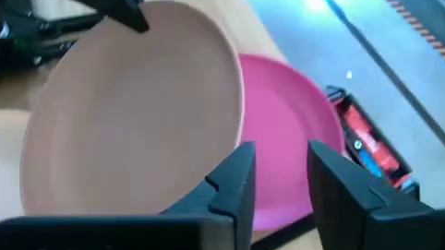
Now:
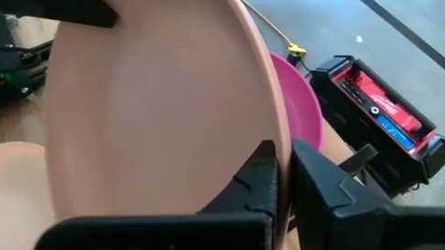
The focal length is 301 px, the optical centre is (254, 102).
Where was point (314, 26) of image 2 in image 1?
[309, 54]
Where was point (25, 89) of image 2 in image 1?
[37, 60]
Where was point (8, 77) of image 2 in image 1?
[22, 44]
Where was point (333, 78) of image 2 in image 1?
hidden
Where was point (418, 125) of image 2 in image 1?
[396, 165]
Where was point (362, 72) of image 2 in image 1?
[352, 106]
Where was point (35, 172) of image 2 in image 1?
hidden
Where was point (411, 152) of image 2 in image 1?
hidden
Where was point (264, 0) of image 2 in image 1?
[266, 19]
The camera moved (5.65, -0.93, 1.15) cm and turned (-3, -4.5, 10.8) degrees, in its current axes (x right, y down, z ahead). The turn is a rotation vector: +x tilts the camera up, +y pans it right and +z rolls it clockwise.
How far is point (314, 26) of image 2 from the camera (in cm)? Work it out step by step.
Match in image 1: (309, 54)
Lens distortion: small
With the camera's turn undone = (309, 54) rotated by (3, 4.5, -10.8) degrees = (323, 25)
Disparity in x = 323 − 314 = 9 px, too small to triangulate
Depth by eye ≈ 180.6 cm
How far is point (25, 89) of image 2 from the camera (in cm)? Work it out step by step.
Match in image 1: (37, 60)
Lens distortion: small
With the camera's turn undone = (37, 60) rotated by (3, 4.5, -10.8) degrees = (65, 84)
Disparity in x = 65 − 25 = 40 px
Pixels from centre = 65 − 254 = -189 px
Depth = (focal length × move right − pixels from centre × move ahead) / disparity = (301 × 5.65 − (-189) × 1.15) / 40 = (1700.65 − (-217.35)) / 40 = 1918 / 40 = 48.0 cm
